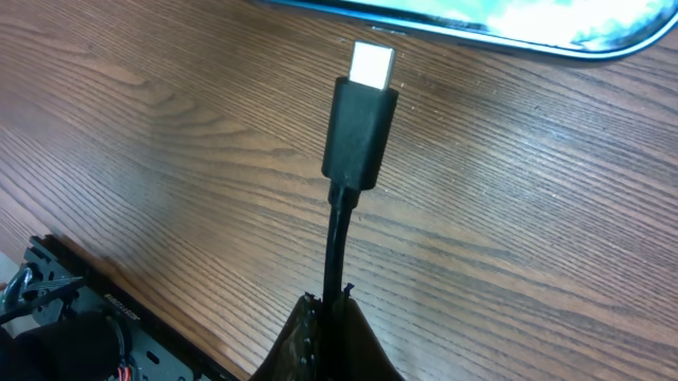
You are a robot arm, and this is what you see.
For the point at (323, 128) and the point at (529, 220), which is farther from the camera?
The point at (323, 128).
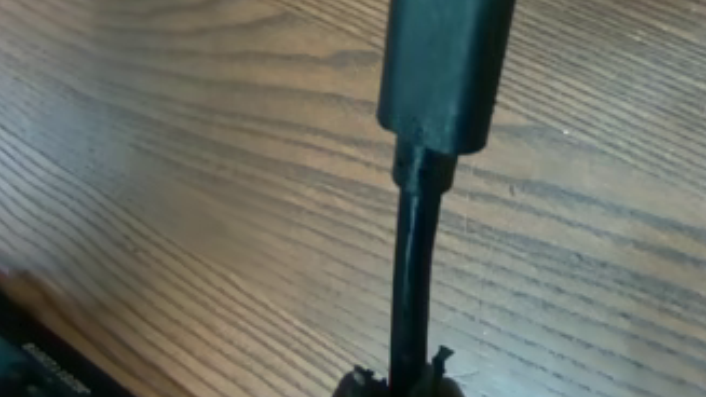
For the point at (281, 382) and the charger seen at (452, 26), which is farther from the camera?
The point at (281, 382).
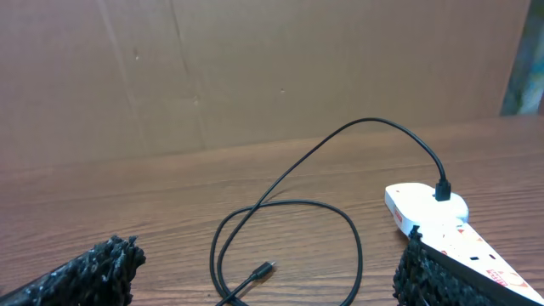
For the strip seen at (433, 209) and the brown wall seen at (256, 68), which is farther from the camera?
The brown wall.
